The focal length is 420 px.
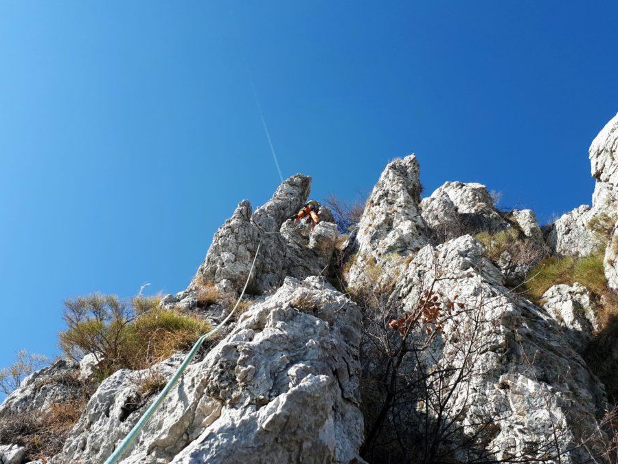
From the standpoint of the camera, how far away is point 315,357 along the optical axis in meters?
4.59

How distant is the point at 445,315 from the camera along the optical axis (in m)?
7.14

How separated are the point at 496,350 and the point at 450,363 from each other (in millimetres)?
1625

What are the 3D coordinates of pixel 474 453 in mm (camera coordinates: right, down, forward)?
(2146, 2865, 5363)

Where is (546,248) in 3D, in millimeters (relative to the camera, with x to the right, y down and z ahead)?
(7781, 550, 13798)

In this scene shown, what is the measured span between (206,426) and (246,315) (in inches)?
84.9

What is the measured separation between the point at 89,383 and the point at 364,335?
5.09 meters

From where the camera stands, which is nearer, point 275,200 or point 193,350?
point 193,350

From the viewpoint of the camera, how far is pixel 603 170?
44.5 feet

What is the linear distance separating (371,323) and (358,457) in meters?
3.93

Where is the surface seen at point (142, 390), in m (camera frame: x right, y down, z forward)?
(-2.22, 2.11, 5.50)

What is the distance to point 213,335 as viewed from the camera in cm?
719

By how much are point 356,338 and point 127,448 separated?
323 cm

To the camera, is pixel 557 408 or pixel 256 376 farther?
pixel 557 408

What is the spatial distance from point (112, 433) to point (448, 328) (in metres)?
5.59

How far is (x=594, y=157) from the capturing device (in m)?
14.2

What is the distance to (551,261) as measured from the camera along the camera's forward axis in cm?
1271

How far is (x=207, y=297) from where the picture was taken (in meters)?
11.3

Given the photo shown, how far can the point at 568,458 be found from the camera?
5104 millimetres

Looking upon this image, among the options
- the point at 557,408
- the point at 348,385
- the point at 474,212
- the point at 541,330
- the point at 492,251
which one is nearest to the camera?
the point at 348,385

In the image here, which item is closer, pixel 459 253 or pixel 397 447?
pixel 397 447

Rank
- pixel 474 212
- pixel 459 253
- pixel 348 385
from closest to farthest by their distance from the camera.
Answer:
1. pixel 348 385
2. pixel 459 253
3. pixel 474 212

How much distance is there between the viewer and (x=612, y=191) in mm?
12898
